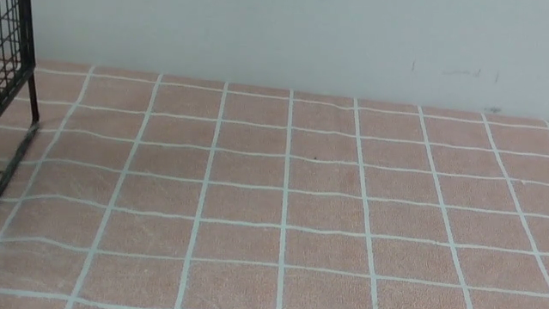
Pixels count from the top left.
1. So is the spot at 39,307 further from the camera than 70 centimeters, would you say?
No
2. Tell me the distance from the viewpoint to the spot at 35,276. (Unit: centimetres)
I'd estimate 37.7 centimeters.
3. does the camera sit more than 100 centimeters from the spot at 194,60
No
4. Checking: how far is the spot at 460,12 from my camera right now (centimetres)?
It's 57.0 centimeters away.
